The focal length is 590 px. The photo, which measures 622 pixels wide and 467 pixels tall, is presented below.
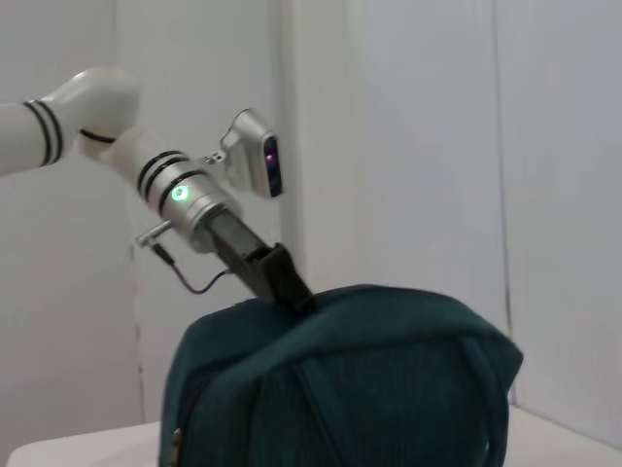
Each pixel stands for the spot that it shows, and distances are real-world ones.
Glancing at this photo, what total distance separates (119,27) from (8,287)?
2.059 ft

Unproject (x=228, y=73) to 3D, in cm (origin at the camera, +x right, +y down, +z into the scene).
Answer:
(-20.0, -36.6, 133.6)

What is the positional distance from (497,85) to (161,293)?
3.178 feet

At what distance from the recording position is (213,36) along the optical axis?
131.9cm

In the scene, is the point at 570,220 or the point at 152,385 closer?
the point at 570,220

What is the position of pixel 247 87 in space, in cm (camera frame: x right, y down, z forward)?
(-16.0, -33.9, 135.0)

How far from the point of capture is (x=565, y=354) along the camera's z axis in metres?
0.71

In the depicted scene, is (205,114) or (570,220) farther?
(205,114)

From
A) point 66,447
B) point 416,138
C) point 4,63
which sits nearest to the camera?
point 66,447

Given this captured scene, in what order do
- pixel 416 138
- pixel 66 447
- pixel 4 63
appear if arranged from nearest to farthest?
pixel 66 447, pixel 416 138, pixel 4 63

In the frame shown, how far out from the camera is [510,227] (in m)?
0.76

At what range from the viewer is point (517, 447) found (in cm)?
64.9

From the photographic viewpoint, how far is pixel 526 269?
0.75 m

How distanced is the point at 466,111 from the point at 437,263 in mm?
231

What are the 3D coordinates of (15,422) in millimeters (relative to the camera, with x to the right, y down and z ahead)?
(-684, 423, 1343)

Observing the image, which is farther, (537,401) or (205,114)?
(205,114)

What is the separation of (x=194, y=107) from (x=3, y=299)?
60.6 cm

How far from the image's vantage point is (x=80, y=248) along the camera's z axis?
54.13 inches

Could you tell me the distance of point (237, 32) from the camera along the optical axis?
1334 millimetres

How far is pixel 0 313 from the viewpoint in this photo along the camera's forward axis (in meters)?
1.33

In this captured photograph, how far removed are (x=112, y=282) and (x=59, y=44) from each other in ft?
1.79

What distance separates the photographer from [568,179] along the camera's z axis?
26.46 inches

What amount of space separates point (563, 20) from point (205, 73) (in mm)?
855
